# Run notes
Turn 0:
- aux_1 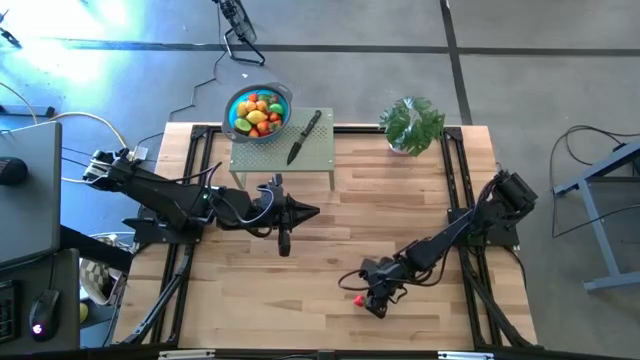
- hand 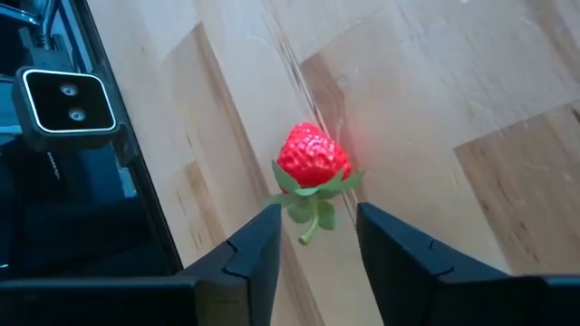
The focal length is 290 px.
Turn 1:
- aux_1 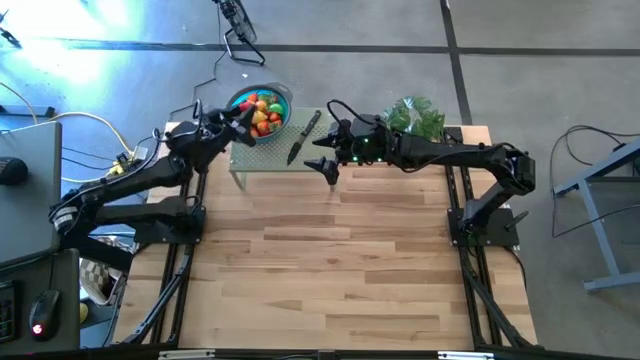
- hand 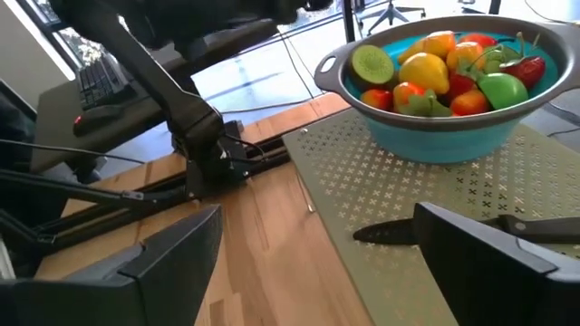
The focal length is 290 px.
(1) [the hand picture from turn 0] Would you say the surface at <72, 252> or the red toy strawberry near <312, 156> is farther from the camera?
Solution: Probably the surface at <72, 252>.
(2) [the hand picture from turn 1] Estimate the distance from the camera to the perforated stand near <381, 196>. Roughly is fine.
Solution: Close to 27 cm.
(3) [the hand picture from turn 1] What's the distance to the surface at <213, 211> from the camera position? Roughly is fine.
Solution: That's 10 cm.
